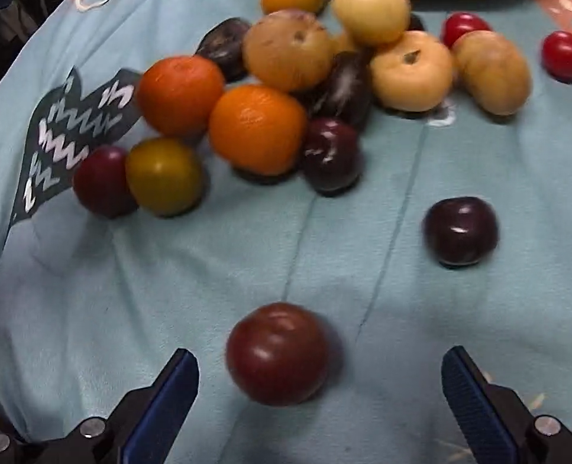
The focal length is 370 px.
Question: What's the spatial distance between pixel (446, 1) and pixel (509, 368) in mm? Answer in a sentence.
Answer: As the crow flies, pixel (446, 1) to pixel (509, 368) is 233 millimetres.

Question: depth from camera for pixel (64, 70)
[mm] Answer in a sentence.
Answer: From where the picture was taken, pixel (64, 70) is about 273 millimetres away.

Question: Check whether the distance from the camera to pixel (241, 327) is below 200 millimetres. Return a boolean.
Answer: true

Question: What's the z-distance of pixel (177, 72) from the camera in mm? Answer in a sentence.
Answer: From the lens, pixel (177, 72) is about 159 millimetres away.

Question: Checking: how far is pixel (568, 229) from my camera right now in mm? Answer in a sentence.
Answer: Pixel (568, 229) sits 134 millimetres from the camera.

